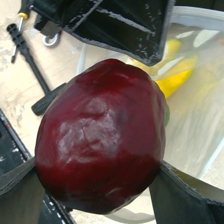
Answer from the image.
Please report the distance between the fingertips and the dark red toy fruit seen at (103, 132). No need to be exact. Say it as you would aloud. Six centimetres
